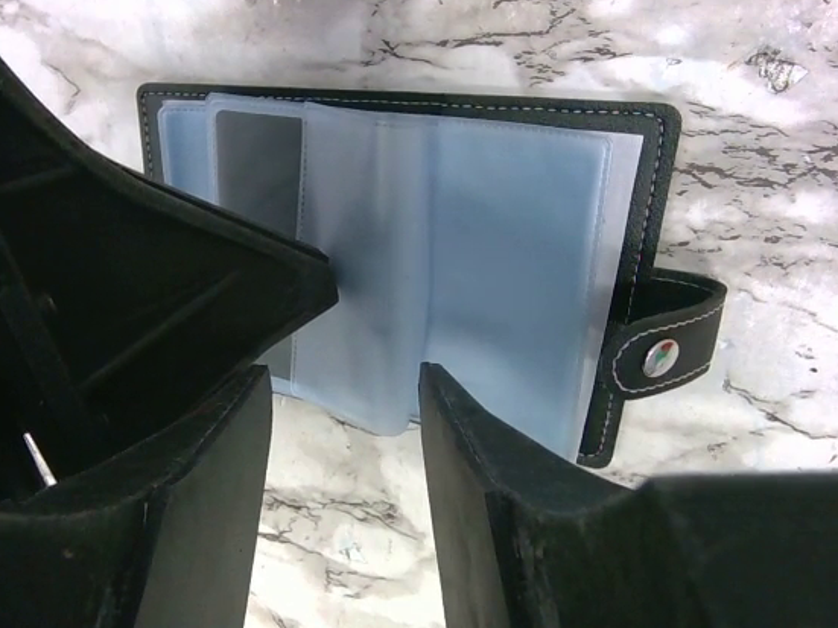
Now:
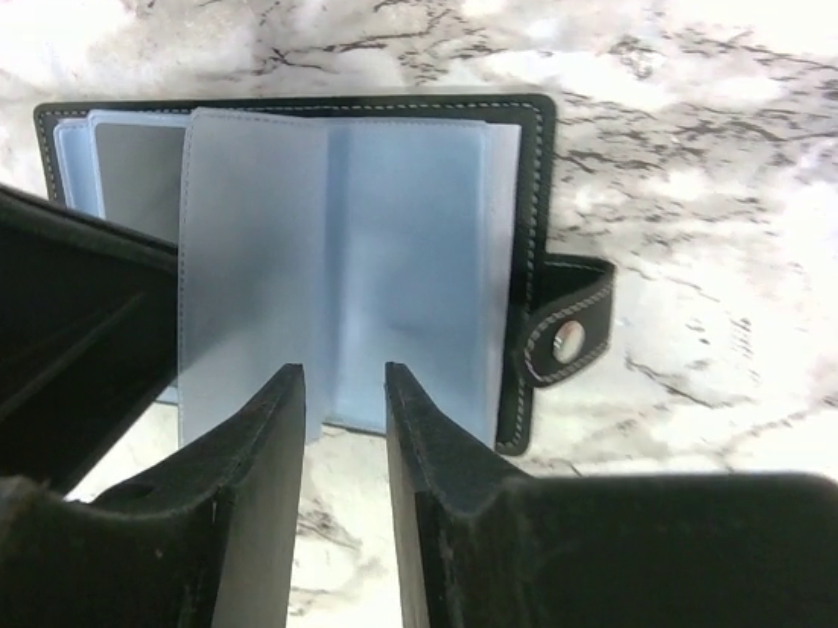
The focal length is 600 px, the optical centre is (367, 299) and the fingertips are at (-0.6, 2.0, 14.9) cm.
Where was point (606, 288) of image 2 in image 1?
[712, 309]
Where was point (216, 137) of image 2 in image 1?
[330, 131]
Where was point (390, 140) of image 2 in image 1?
[503, 144]
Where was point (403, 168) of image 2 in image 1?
[515, 172]
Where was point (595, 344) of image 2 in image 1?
[695, 365]
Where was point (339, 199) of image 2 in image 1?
[444, 200]
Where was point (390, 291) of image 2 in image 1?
[486, 293]
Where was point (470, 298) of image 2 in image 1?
[570, 310]
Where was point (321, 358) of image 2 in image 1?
[415, 355]
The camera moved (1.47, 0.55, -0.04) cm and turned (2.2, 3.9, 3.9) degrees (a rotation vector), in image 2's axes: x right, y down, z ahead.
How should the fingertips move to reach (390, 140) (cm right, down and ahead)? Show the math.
In image 1: (503, 144)
Lens distortion: small
Corrected for the turn = (503, 144) rotated by (-2.2, -3.9, -3.9) degrees = (450, 163)
Shift in x = 450 - 390 = 60 px
Pixels from centre = 450 - 367 = 83 px
Depth = (focal length × move right - pixels from centre × move ahead) / shift = (600 × 1.47 - 83 × (-0.04)) / 60 = (882 - (-3.32)) / 60 = 885.32 / 60 = 14.8 cm
Right of the camera = (x - centre x) × depth / focal length = (390 - 367) × 14.8 / 600 = 0.6 cm
Down from the camera = (y - centre y) × depth / focal length = (140 - 299) × 14.8 / 600 = -3.9 cm
From the fingertips = (right, down, depth) - fingertips = (0.6, -3.9, 14.8) - (-0.6, 2.0, 14.9) = (1.2, -5.9, -0.1) cm
Between the fingers? no
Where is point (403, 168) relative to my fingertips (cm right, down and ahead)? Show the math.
In image 1: (515, 172)
Lens distortion: small
Corrected for the turn = (515, 172) rotated by (-2.2, -3.9, -3.9) degrees = (463, 189)
Shift in x = 463 - 403 = 60 px
Pixels from centre = 463 - 367 = 96 px
Depth = (focal length × move right - pixels from centre × move ahead) / shift = (600 × 1.47 - 96 × (-0.04)) / 60 = (882 - (-3.84)) / 60 = 885.84 / 60 = 14.8 cm
Right of the camera = (x - centre x) × depth / focal length = (403 - 367) × 14.8 / 600 = 0.9 cm
Down from the camera = (y - centre y) × depth / focal length = (168 - 299) × 14.8 / 600 = -3.2 cm
From the fingertips = (right, down, depth) - fingertips = (0.9, -3.2, 14.8) - (-0.6, 2.0, 14.9) = (1.5, -5.2, -0.1) cm
Between the fingers? no
